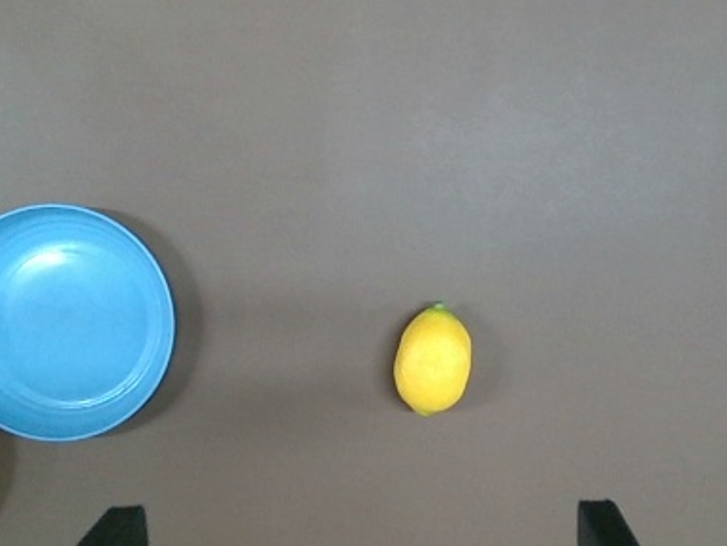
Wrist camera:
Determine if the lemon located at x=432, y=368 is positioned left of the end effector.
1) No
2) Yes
1)
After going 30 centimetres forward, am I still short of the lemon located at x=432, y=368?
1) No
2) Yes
2)
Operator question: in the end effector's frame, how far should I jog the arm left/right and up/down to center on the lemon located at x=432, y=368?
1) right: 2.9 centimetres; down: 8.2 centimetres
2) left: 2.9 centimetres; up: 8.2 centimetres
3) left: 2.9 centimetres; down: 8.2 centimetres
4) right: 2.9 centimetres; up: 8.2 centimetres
1)
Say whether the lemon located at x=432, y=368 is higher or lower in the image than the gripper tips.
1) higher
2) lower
1)
